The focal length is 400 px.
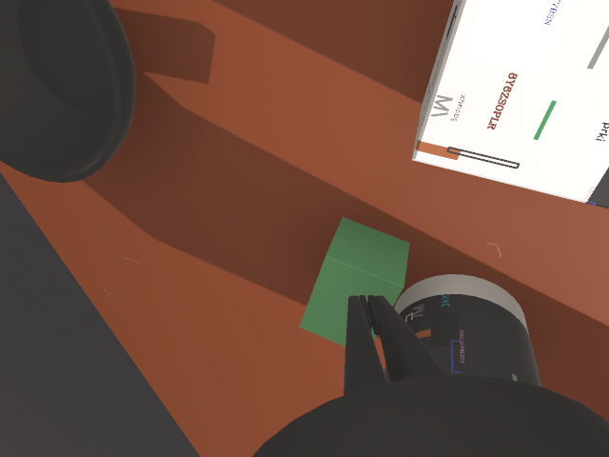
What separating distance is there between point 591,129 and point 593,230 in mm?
92

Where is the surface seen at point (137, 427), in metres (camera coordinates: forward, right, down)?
(1.833, -0.772, 0.918)

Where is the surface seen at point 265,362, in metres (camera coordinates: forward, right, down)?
(0.268, -0.027, 0.090)

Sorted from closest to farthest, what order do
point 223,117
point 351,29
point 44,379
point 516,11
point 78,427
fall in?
point 516,11 < point 351,29 < point 223,117 < point 44,379 < point 78,427

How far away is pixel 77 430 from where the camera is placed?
6.753ft

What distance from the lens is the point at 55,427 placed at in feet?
6.949

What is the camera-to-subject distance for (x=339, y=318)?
18.0 cm

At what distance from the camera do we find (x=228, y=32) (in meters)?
0.164

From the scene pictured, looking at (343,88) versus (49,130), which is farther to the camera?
(49,130)

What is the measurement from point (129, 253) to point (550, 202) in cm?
23.1

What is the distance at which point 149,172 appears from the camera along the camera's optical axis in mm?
214

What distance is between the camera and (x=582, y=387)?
20.3 centimetres

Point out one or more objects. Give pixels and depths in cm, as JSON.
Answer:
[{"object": "bowl", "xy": [63, 87], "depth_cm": 19.7}, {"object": "block", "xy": [356, 273], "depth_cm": 16.5}]

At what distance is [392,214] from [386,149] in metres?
0.031

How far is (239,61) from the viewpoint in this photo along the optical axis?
0.553 ft

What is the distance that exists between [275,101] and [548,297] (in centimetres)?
15.3

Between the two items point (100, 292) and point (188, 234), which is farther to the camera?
point (100, 292)

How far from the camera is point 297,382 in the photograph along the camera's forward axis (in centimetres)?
26.9
